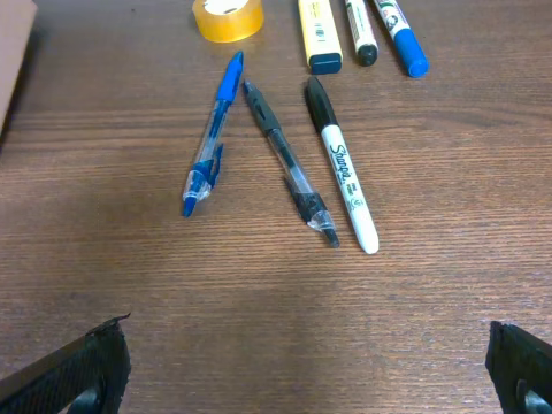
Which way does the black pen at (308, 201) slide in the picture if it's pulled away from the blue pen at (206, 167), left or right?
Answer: Right
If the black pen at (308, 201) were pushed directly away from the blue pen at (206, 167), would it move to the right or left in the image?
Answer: Right
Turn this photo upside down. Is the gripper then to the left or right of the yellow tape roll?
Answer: Left
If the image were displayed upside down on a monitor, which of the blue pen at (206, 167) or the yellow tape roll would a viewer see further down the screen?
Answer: The yellow tape roll
